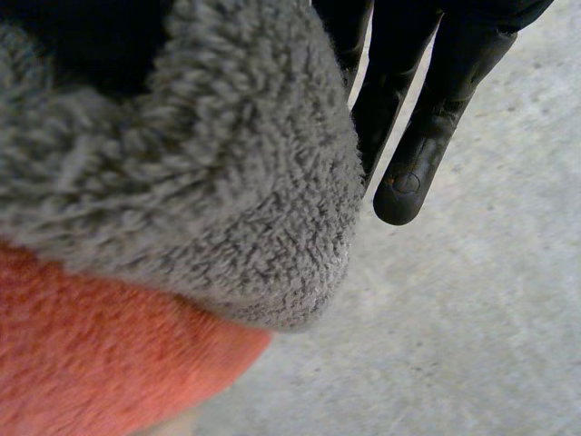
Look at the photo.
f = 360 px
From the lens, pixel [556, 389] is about 22.0 inches away.
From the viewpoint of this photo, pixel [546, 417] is 22.1 inches away.
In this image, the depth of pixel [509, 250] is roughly 21.0 inches.
